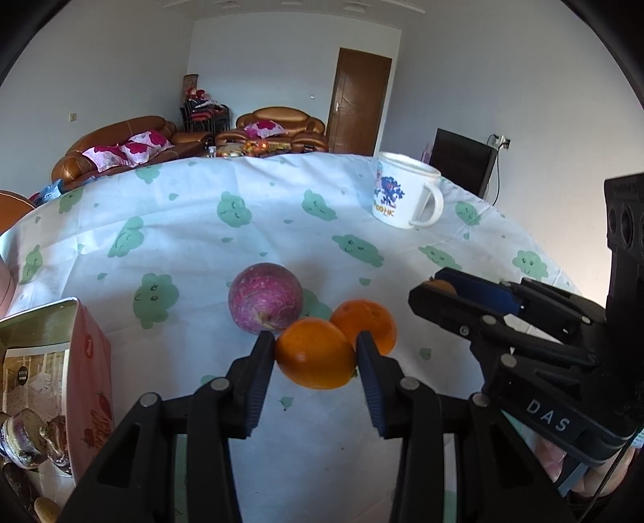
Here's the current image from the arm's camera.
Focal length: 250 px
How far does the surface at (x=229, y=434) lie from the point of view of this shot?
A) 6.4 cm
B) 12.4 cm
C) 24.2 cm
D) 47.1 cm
A
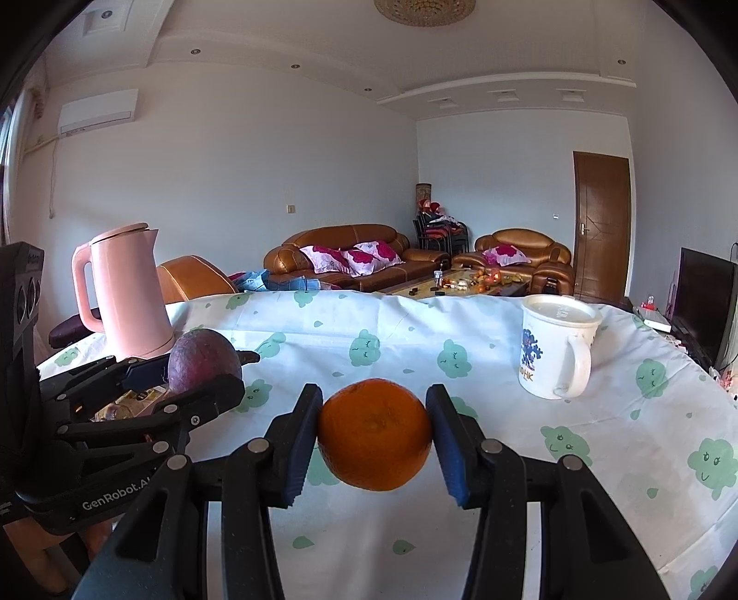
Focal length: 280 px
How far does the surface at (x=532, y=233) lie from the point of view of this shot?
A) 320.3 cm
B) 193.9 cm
A
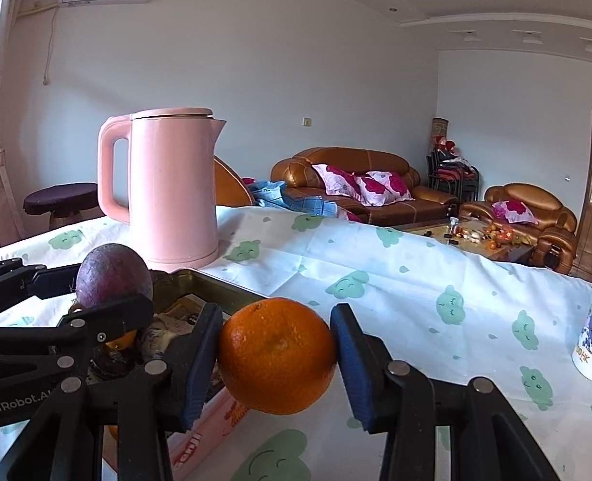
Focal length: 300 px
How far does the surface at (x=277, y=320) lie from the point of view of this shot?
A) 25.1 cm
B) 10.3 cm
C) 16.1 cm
B
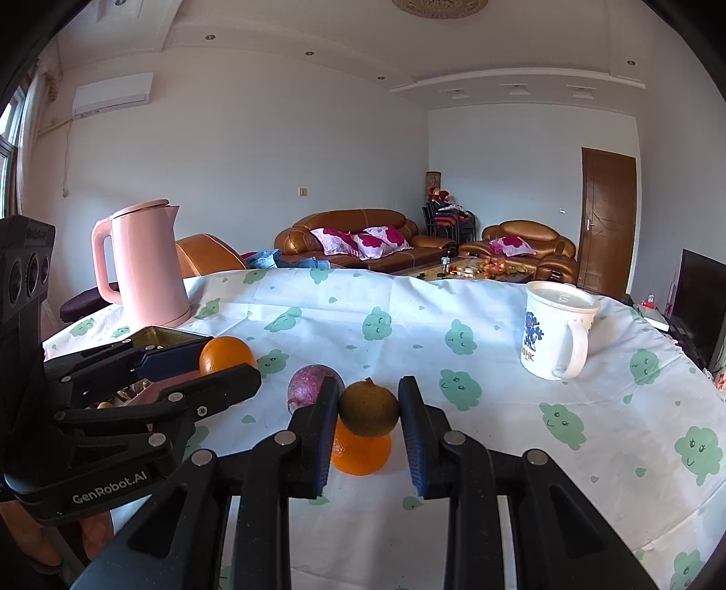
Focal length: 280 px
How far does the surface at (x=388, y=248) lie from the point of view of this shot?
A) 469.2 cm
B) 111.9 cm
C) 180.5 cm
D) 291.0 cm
D
